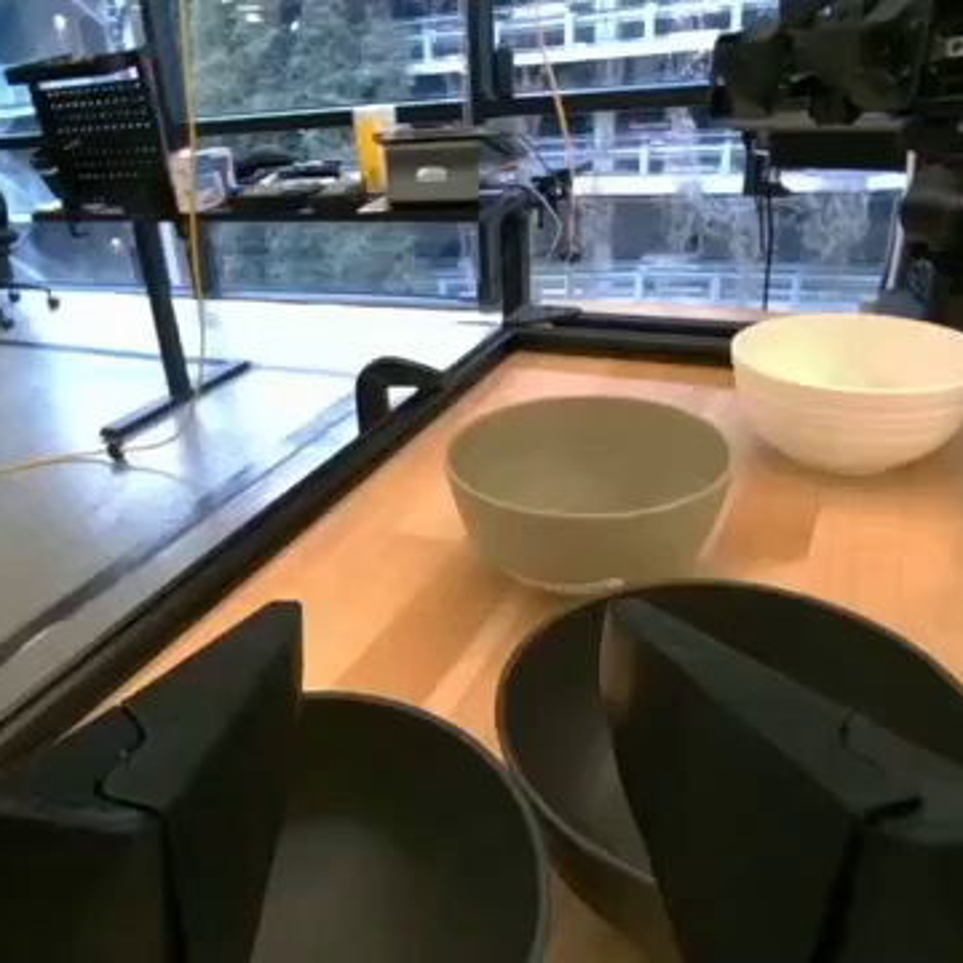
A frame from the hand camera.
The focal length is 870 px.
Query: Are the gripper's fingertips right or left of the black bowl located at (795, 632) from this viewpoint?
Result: Left
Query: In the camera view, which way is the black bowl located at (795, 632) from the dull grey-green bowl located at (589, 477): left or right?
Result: Right
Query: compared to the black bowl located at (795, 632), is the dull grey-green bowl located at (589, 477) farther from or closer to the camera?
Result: Farther
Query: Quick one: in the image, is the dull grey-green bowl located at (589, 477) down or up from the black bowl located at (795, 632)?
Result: Up
